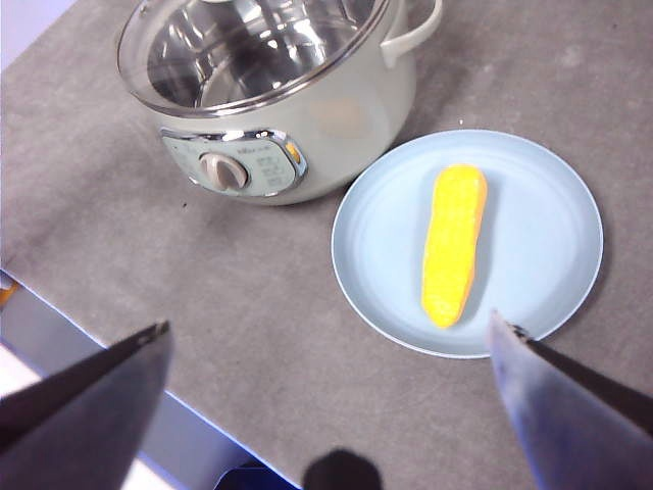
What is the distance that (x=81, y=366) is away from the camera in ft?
0.319

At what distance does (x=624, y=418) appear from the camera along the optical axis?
0.083m

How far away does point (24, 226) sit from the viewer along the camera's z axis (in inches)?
20.51

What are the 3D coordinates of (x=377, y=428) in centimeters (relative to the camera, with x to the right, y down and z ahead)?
(3.0, 13.0, 32.3)

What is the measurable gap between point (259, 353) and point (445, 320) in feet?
0.497

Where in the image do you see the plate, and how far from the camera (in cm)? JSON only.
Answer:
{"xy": [551, 195], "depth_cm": 36.7}

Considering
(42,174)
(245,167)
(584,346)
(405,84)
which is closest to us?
(584,346)

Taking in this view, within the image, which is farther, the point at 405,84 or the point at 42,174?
the point at 42,174

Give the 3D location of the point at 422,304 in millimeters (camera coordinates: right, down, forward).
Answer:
(64, 45, 335)

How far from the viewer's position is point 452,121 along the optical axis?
438 millimetres

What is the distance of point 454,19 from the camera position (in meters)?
0.505

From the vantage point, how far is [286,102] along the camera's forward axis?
323 mm

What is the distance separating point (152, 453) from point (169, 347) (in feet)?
1.009

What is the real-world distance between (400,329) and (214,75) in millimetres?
308

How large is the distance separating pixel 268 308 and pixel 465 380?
0.167 metres

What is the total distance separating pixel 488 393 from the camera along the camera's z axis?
31.6cm

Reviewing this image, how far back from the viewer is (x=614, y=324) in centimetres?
31.8

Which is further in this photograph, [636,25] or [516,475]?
[636,25]
